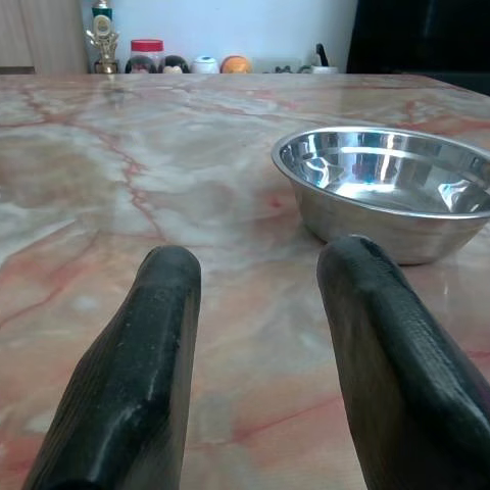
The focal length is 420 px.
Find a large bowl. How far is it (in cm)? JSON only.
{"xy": [419, 193], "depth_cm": 30.1}
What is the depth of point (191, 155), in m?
0.406
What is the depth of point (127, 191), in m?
0.333
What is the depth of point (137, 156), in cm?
40.1
